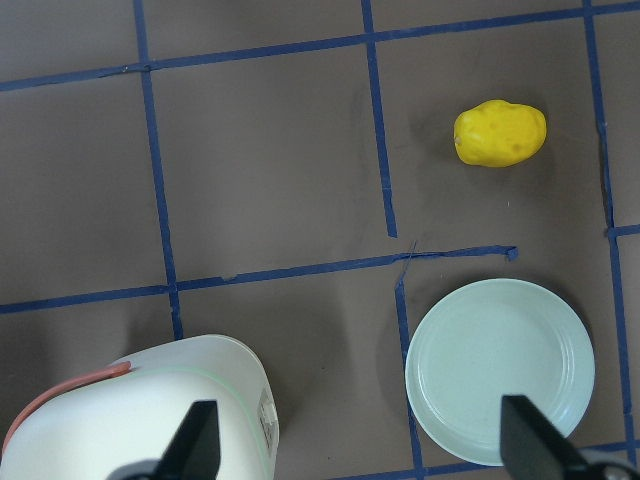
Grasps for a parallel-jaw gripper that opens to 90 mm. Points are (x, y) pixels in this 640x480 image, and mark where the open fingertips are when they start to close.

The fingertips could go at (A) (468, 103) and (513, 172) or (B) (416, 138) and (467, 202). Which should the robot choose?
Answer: A

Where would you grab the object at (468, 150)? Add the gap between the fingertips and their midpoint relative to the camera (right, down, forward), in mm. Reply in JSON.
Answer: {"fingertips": [[488, 177], [502, 94]], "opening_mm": 85, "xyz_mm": [175, -105, 471]}

